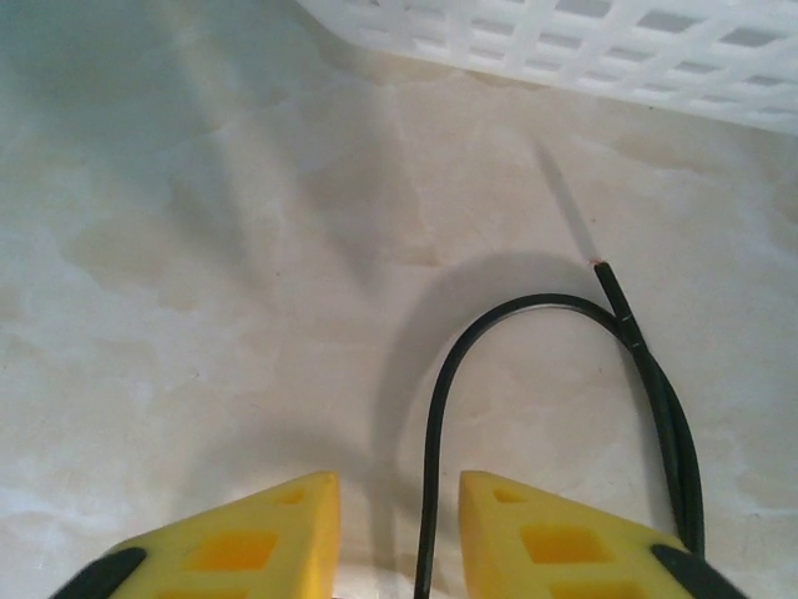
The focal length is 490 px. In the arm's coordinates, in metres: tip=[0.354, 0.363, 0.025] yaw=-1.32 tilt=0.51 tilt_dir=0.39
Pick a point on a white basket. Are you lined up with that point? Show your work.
White basket: at (718, 59)
Where the gripper would land: (407, 467)
Gap right in the picture ≈ 0.047 m
Gap up in the picture ≈ 0.070 m
Picture right, in the arm's axes = (cos(yaw), sin(yaw)) = (cos(-1.32), sin(-1.32)) = (0.248, -0.969)
Picture up, in the arm's axes = (-sin(yaw), cos(yaw)) = (0.969, 0.248)
Move = gap right · picture right + gap up · picture up = 0.047 · (0.248, -0.969) + 0.070 · (0.969, 0.248) = (0.079, -0.028) m
New position = tip + move = (0.354, 0.363) + (0.079, -0.028) = (0.433, 0.335) m
Length of the move = √(0.079² + (-0.028)²) = 0.084 m
Lined up (within 0.02 m)? 0.084 ≥ 0.02, so no
